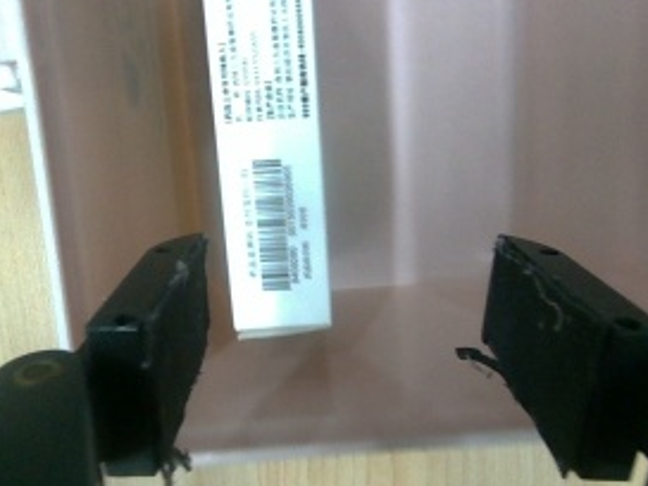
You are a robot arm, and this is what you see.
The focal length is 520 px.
Operator: I want to know how far the barcode label at [272, 227] is from the camera. No need to be exact. Use a full sentence.
Robot: The camera sees the barcode label at [272, 227] at a depth of 14 cm.
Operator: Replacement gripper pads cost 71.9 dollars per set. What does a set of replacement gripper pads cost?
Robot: 71.9 dollars
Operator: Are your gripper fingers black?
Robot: Yes, they're black.
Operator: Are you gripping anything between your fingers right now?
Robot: No, nothing is gripped.
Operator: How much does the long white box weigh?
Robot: I can't tell its weight from this photo.
